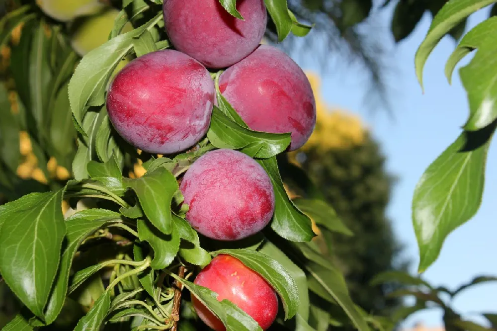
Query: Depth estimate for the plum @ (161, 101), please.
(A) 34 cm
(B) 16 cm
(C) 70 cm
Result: A
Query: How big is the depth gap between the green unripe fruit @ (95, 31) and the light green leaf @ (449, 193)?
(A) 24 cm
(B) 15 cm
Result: B
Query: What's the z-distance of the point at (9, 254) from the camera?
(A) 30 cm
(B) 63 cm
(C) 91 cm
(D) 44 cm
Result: A
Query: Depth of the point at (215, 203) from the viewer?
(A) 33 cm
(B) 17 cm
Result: A
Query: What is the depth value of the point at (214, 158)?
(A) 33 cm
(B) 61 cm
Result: A
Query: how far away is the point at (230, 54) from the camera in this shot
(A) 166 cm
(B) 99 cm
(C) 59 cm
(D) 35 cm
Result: D
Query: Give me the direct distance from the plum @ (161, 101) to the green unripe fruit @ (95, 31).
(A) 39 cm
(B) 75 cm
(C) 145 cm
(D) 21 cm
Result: D
